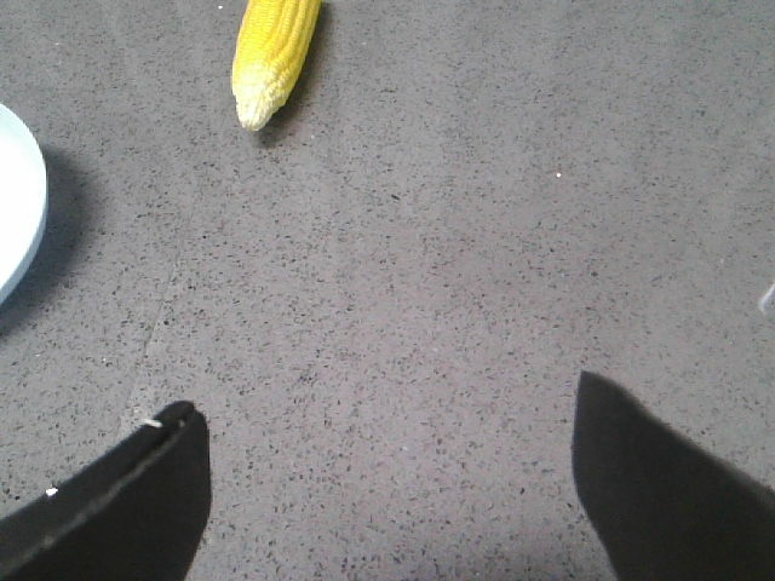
1. if the hand moves 50 centimeters straight ahead, does it still fall short of the corn
Reply YES or NO.
NO
2. In the wrist camera image, what side-to-side and up-down translation aligns the tool tip with the corn (cm)? Round it. Answer in a sentence.
To aim the arm at the corn, jog it 8 centimeters to the left and 8 centimeters up.
